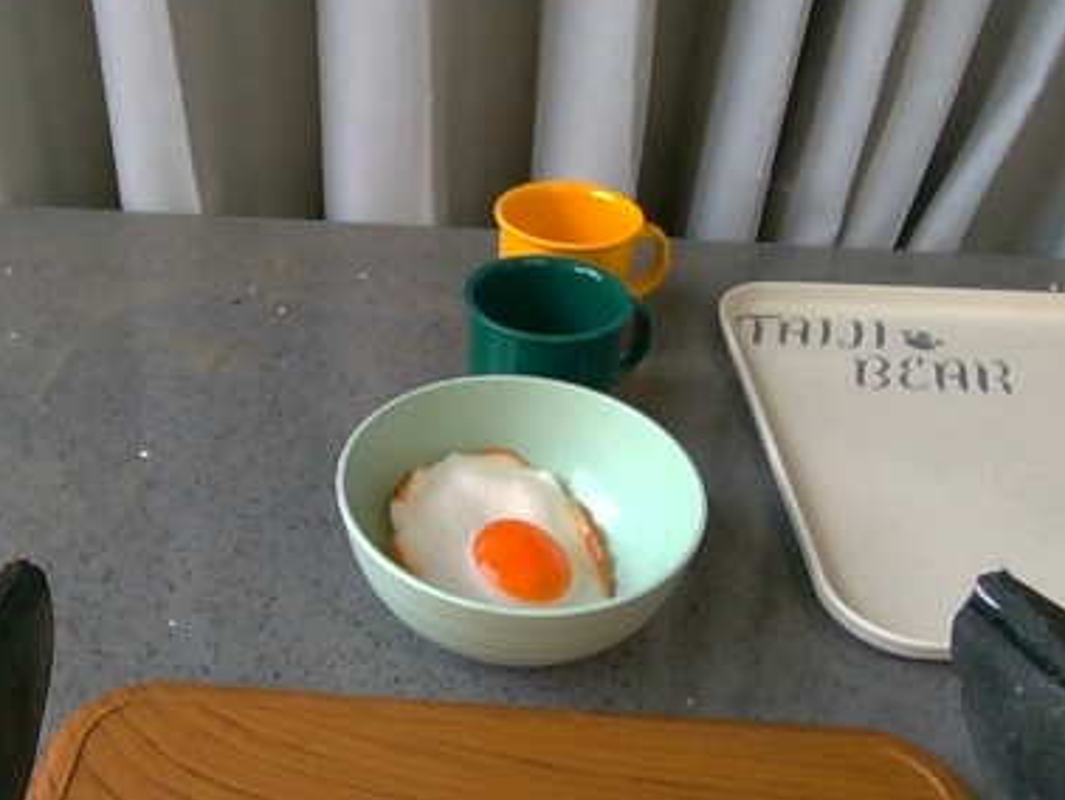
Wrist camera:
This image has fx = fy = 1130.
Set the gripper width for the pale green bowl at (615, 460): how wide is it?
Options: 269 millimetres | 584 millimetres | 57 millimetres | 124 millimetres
124 millimetres
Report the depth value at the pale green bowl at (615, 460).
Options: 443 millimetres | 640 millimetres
443 millimetres
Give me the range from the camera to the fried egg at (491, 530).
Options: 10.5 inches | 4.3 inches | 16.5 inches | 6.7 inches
16.5 inches
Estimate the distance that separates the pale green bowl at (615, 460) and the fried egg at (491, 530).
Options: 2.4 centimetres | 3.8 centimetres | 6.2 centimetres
6.2 centimetres
